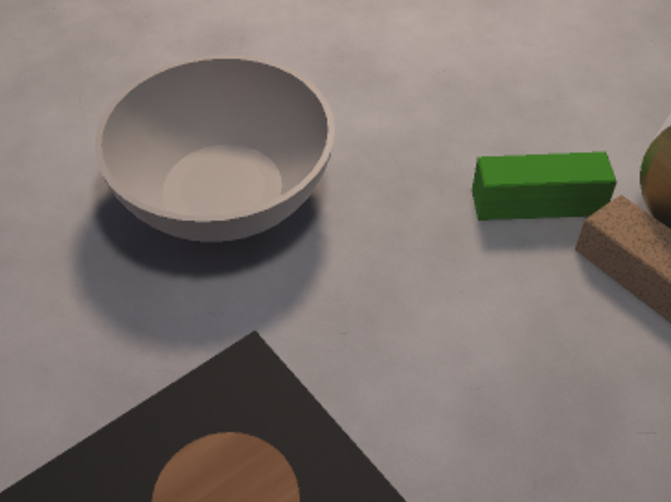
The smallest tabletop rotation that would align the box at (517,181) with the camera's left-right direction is 3 degrees.
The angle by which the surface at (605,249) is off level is 89 degrees.
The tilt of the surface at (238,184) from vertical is 90 degrees.
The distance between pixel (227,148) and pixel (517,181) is 14.3 cm.
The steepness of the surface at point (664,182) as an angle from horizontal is 90 degrees.
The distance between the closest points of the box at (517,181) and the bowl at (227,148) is 6.7 cm.
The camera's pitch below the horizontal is 51 degrees.
